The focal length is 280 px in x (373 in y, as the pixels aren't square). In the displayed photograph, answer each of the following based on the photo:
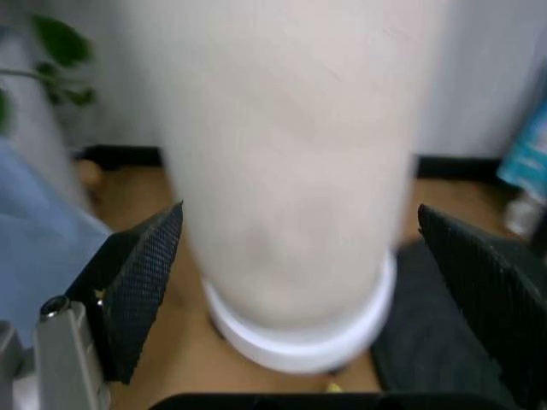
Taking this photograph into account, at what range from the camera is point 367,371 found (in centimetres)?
52.2

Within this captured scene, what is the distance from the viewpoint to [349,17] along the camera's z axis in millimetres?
220

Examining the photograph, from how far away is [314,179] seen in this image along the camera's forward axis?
0.29 meters

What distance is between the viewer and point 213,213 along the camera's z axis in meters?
0.34

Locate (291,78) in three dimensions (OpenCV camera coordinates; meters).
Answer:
(0.016, -0.085, 0.238)

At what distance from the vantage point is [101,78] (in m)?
0.89

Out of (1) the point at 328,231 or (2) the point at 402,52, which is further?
(1) the point at 328,231

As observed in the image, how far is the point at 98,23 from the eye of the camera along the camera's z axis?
808mm

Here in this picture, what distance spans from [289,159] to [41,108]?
0.70 metres

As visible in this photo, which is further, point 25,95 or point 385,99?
point 25,95

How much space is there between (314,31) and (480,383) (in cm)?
49.7

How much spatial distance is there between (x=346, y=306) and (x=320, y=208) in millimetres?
183

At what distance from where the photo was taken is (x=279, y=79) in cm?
23.9

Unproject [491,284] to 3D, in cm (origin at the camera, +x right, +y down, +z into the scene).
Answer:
(6.7, 1.7, 8.3)

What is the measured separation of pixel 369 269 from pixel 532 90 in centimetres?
64.5

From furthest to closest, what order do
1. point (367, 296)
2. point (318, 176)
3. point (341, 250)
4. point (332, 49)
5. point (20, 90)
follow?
1. point (20, 90)
2. point (367, 296)
3. point (341, 250)
4. point (318, 176)
5. point (332, 49)

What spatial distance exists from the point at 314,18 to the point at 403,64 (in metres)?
0.10

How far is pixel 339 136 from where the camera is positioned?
271 millimetres

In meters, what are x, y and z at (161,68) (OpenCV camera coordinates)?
(-0.111, -0.105, 0.272)

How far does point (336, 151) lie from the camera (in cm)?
27.8

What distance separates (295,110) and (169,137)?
0.514 feet

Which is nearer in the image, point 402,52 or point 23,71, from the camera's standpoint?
point 402,52

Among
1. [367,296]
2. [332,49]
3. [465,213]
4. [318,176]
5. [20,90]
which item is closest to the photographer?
[332,49]
